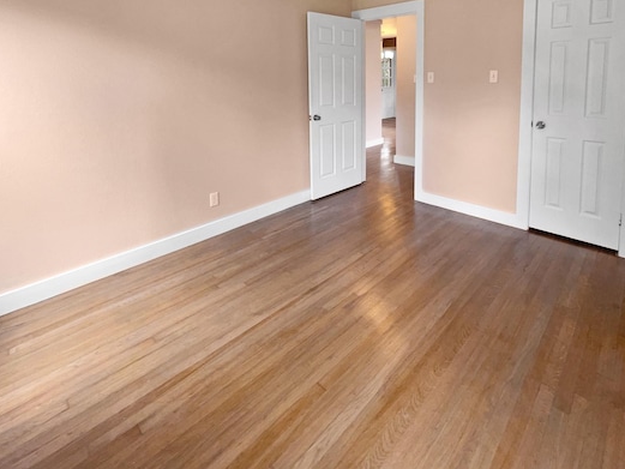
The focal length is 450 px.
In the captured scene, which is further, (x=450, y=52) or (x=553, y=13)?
(x=450, y=52)

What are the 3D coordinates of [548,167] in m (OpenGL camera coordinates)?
(2.07, 0.59, -3.76)

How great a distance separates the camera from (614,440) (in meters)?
1.73

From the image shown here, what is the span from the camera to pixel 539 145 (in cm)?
379

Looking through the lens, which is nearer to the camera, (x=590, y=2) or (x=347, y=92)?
(x=590, y=2)

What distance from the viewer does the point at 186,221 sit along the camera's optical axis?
4002 millimetres

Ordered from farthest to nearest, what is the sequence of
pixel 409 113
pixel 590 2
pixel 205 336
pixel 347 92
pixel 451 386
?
pixel 409 113 → pixel 347 92 → pixel 590 2 → pixel 205 336 → pixel 451 386

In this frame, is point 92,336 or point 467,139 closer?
point 92,336

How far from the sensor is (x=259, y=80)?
14.3 ft

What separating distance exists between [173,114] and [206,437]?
105 inches

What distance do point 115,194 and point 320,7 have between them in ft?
9.86

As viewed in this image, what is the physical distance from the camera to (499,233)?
402 cm

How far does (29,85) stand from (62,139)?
380mm

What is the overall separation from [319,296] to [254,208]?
72.8 inches

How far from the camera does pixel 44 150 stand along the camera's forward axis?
3.04 metres

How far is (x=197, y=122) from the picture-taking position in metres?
3.89

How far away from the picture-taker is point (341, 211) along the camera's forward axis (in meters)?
4.79

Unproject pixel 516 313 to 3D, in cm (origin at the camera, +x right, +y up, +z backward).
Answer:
(125, -48, -267)

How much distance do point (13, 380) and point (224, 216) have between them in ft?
7.46

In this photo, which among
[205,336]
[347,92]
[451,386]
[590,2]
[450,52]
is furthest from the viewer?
[347,92]

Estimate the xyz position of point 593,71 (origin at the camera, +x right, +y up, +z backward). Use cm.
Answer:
(218, 126, -329)

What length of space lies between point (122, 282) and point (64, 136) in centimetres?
110

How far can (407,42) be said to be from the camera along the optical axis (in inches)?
253
